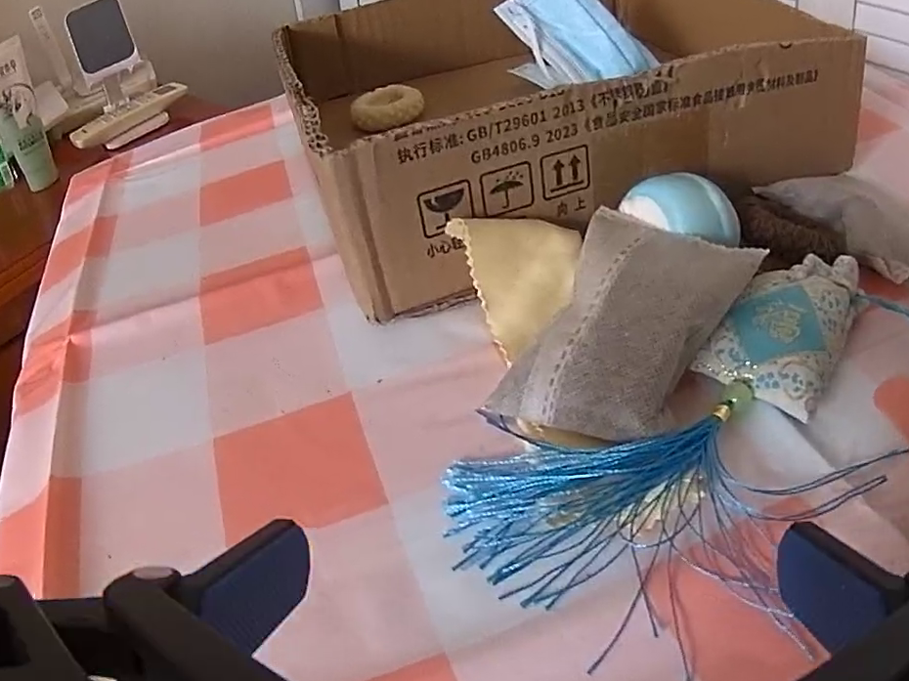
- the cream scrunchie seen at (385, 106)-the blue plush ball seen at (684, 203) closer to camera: The blue plush ball
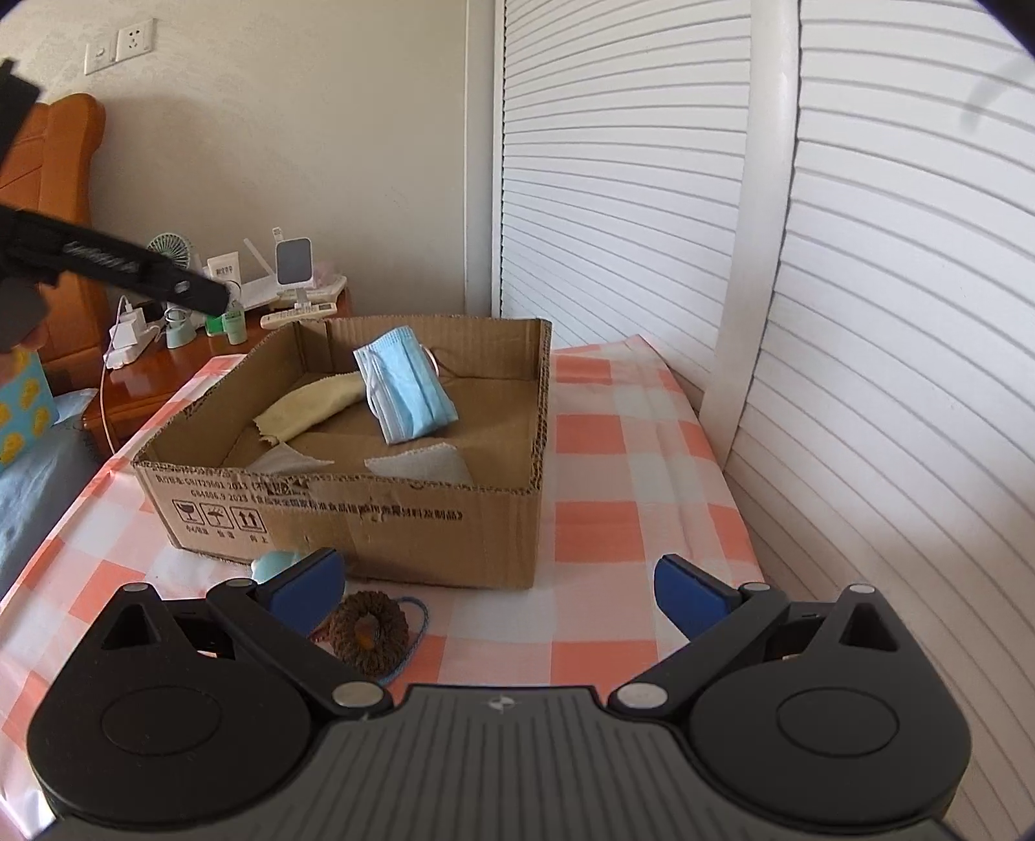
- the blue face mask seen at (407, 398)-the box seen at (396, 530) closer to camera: The box
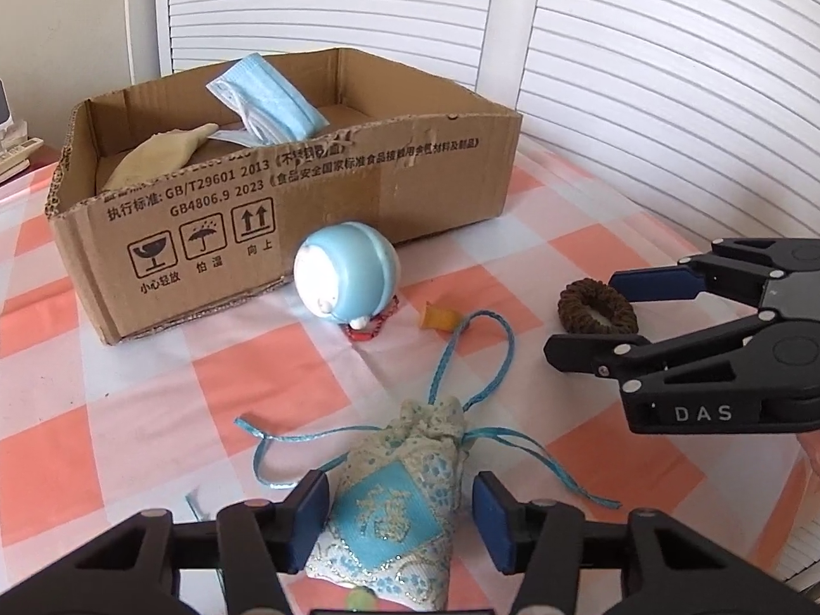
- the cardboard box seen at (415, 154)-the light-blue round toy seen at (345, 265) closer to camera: The light-blue round toy
